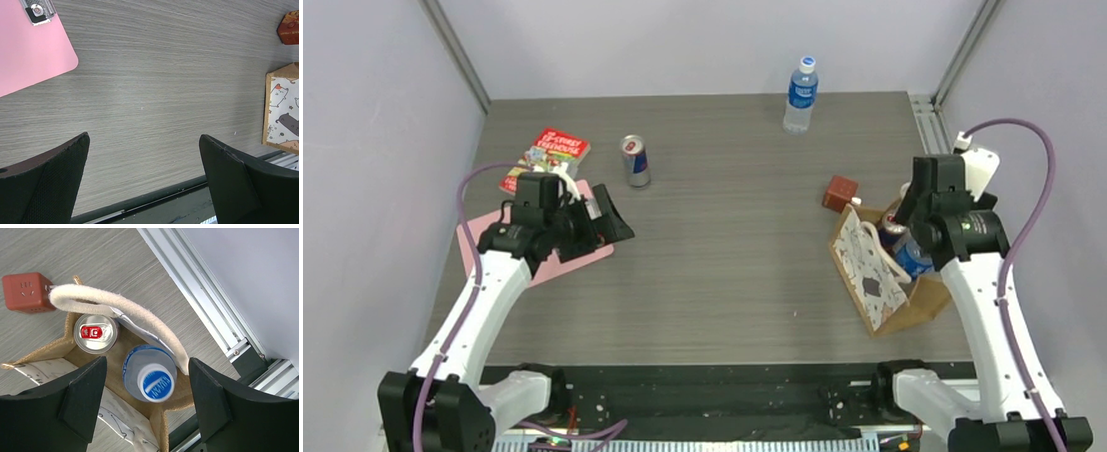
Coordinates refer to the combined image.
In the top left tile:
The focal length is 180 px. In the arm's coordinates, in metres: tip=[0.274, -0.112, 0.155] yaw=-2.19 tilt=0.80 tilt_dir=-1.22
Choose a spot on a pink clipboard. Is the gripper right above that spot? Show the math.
Pink clipboard: pixel (32, 51)
Going straight down, the gripper lands at: (98, 105)
Error right in the picture ≈ -0.072 m
Error up in the picture ≈ 0.072 m
Picture right, in the arm's axes = (cos(yaw), sin(yaw)) = (cos(-2.19), sin(-2.19)) = (-0.580, -0.814)
Picture up, in the arm's axes = (-sin(yaw), cos(yaw)) = (0.814, -0.580)
Move = error right · picture right + error up · picture up = -0.072 · (-0.580, -0.814) + 0.072 · (0.814, -0.580) = (0.100, 0.017) m
New position = tip + move = (0.274, -0.112) + (0.100, 0.017) = (0.374, -0.095) m
Length of the move = √(0.100² + 0.017²) = 0.101 m
Lined up (within 0.02 m)? 0.101 ≥ 0.02, so no
